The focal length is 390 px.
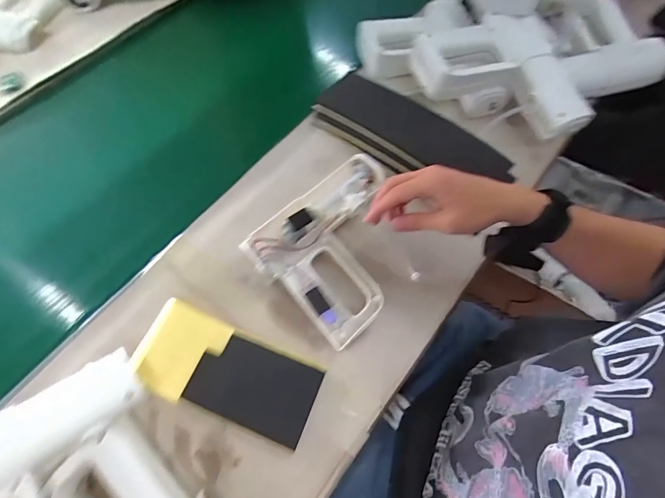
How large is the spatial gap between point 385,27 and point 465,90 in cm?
17.5

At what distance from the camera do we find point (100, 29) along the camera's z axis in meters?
0.731

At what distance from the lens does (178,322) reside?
0.452 metres

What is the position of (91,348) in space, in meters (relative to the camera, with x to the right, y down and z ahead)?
(-0.289, 0.120, 0.456)

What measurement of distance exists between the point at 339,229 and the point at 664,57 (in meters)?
0.575

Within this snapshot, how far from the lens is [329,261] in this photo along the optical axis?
1.672 ft

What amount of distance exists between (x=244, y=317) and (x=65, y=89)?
1.904 ft

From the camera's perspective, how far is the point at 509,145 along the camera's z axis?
0.616 m

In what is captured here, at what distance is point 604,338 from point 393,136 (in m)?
0.368

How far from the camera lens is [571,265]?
0.433 metres

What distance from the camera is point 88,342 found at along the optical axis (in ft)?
1.509

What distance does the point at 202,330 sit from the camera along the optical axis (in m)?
0.456

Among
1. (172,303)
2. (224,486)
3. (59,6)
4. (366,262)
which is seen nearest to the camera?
(224,486)

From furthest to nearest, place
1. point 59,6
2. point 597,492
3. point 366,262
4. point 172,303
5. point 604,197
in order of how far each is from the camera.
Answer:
point 604,197 → point 59,6 → point 366,262 → point 172,303 → point 597,492

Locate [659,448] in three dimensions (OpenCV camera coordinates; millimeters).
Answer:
(182, 111, 219)

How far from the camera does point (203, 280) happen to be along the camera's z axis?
488 millimetres

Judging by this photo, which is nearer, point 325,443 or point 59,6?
point 325,443

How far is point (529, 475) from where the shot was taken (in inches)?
12.35

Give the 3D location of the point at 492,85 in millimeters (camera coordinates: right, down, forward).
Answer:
(229, -236, 561)

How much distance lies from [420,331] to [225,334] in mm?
236

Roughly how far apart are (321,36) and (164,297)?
1295 millimetres

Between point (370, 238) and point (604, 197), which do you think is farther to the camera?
point (604, 197)
